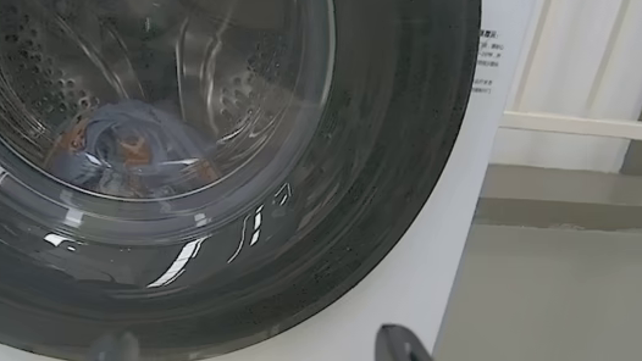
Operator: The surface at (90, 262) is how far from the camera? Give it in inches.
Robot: 17.9
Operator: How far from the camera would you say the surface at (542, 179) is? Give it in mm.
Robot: 1594
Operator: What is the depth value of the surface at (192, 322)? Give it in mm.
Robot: 460
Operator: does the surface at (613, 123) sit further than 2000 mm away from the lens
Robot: no
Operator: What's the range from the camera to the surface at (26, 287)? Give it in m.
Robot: 0.432
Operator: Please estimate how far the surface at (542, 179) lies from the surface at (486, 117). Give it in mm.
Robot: 1192
